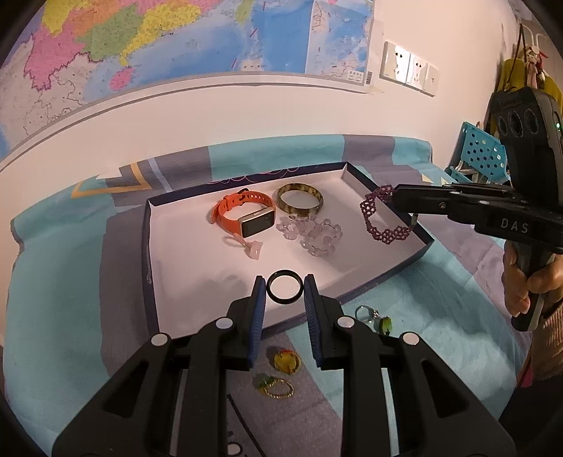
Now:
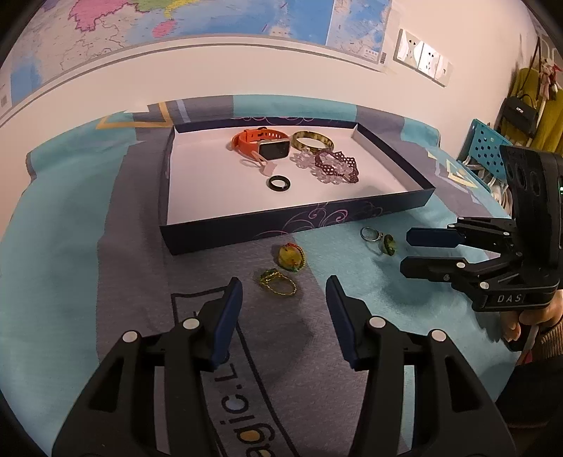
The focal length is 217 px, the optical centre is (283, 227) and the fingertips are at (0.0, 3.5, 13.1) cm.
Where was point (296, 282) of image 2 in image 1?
[293, 383]
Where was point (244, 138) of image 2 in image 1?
[225, 208]
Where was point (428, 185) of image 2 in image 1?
[427, 237]
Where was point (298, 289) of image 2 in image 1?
[295, 389]
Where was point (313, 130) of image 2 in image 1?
[299, 181]
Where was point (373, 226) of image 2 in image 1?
[368, 302]
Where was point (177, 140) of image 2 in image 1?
[155, 214]
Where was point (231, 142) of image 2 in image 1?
[211, 212]
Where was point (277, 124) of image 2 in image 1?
[259, 181]
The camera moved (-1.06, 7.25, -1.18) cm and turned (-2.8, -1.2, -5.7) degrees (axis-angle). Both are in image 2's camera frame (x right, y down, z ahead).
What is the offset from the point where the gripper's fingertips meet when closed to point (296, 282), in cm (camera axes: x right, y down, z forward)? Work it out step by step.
Match in image 1: (293, 383)
Lens distortion: too large to triangulate
Estimated depth ≈ 15.0 cm
Right of the camera = (x - centre x) × depth / focal length = (296 - 283) × 15.0 / 217 = 0.9 cm
Down from the camera = (y - centre y) × depth / focal length = (282 - 227) × 15.0 / 217 = 3.8 cm
From the fingertips = (right, down, depth) - fingertips = (0.9, 3.8, 15.0) - (0.0, 3.5, 13.1) = (0.9, 0.3, 1.9) cm
Between the fingers? no
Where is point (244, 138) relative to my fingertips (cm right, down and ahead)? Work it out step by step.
Match in image 1: (225, 208)
Lens distortion: too large to triangulate
Estimated depth ≈ 26.2 cm
Right of the camera ≈ -5.0 cm
Down from the camera ≈ -11.5 cm
From the fingertips = (right, down, depth) - fingertips = (-5.0, -11.5, 26.2) - (0.0, 3.5, 13.1) = (-5.0, -15.0, 13.1) cm
Between the fingers? no
